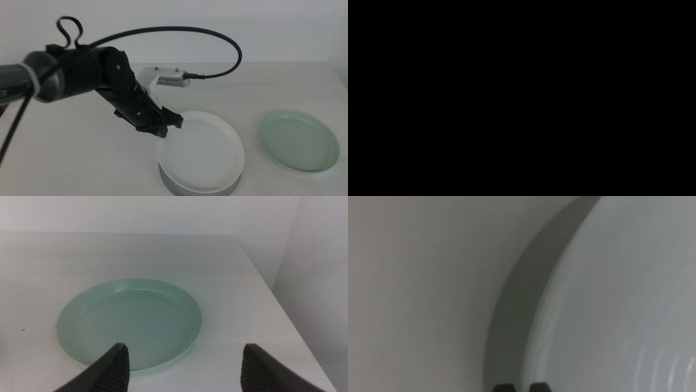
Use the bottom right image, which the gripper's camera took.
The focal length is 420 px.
### What's the depth to pixel 401,377 in metres? Tell me briefly.
Roughly 0.183 metres from the viewpoint.

### For the log: distance between the grey bowl at 520,301 and pixel 509,340 in metres? Answer in a sentence.
I'd say 0.019 metres.

### What depth would a depth sensor at the camera report for the grey bowl at 520,301 in metres? Tell me briefly.
0.194 metres, roughly.

### Depth estimate for pixel 625,366, please. (Unit: metres) Tell me briefly.
Looks like 0.134 metres.

### Need depth of pixel 538,252 from the camera. (Unit: metres) Tell me briefly.
Looks like 0.196 metres.

### Camera-to-pixel 456,356 range in metres? Answer in a sentence.
It's about 0.188 metres away.

### Estimate how far from the lens pixel 509,340 is. (Unit: metres) Answer in a sentence.
The depth is 0.192 metres.

